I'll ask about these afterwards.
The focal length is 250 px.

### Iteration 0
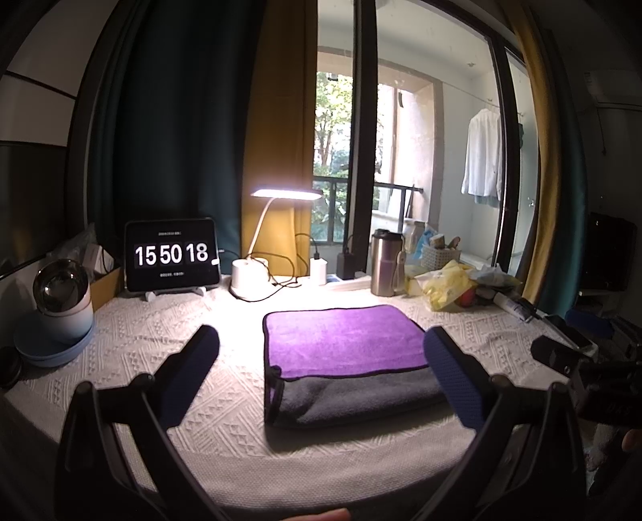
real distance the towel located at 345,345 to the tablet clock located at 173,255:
17.7 inches
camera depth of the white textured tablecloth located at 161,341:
13.4 inches
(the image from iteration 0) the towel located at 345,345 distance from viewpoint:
15.4 inches

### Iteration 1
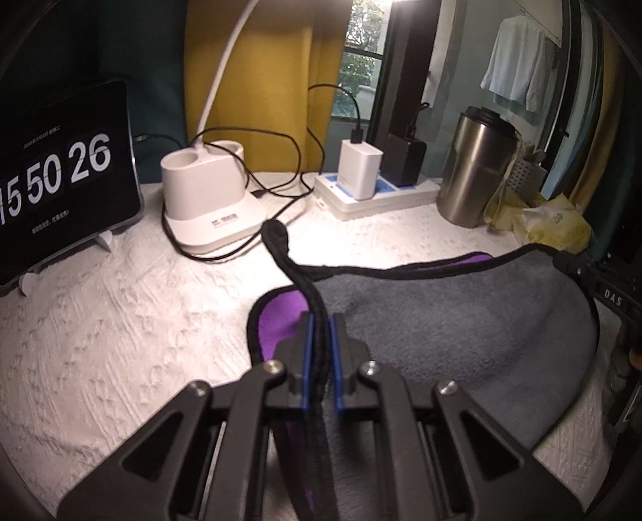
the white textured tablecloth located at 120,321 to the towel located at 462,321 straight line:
9.6 inches
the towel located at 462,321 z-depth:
5.2 inches

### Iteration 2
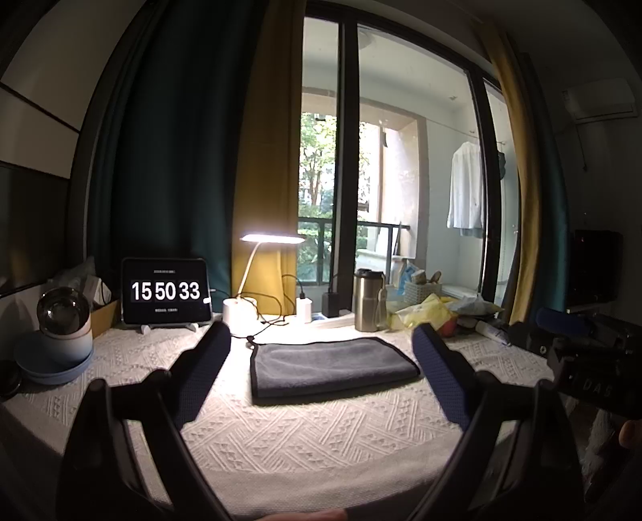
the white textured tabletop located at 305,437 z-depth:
10.0 inches
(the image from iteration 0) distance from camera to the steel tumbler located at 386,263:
23.1 inches
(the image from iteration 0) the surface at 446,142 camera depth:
83.1 inches
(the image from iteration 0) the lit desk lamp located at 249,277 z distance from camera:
22.6 inches
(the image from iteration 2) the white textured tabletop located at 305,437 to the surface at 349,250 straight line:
25.7 inches
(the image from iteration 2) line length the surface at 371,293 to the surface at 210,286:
17.6 inches
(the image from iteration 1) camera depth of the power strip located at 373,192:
11.2 inches
